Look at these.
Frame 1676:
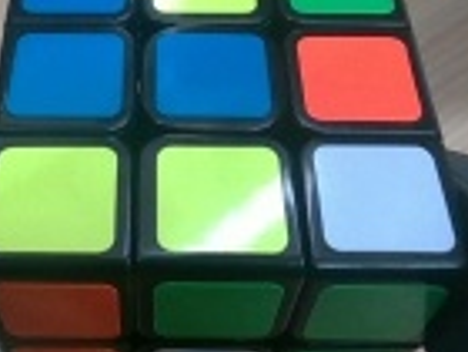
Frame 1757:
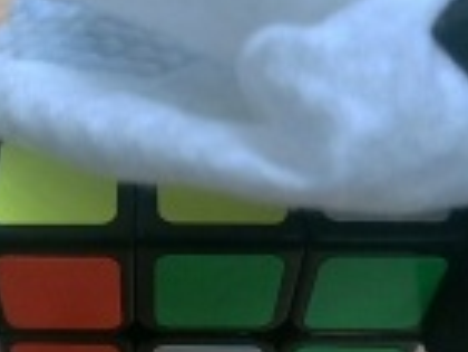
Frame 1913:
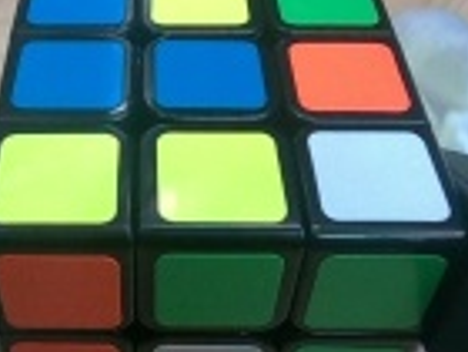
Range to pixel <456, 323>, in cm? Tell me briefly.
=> Pixel <456, 323> is at a depth of 8.4 centimetres.
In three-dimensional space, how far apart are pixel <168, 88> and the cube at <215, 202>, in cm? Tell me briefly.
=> The 3D distance between pixel <168, 88> and the cube at <215, 202> comes to 1.9 centimetres.
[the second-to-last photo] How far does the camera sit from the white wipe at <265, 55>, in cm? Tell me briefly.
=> Relative to the camera, the white wipe at <265, 55> sits at a depth of 6.3 centimetres.
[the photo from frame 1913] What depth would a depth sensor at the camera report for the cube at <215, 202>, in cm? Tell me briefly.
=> From the lens, the cube at <215, 202> is about 7.6 centimetres away.
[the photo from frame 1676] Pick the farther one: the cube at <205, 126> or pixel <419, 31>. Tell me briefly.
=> Ranking the cube at <205, 126> and pixel <419, 31> by depth, the farther comes out as pixel <419, 31>.
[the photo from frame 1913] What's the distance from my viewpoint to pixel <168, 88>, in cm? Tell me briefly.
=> In camera coordinates, pixel <168, 88> has a depth of 8.8 centimetres.
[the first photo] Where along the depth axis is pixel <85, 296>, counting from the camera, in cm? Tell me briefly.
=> From the lens, pixel <85, 296> is about 7.5 centimetres away.
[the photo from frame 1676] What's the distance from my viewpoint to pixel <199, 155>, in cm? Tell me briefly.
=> The range from the camera to pixel <199, 155> is 7.9 centimetres.
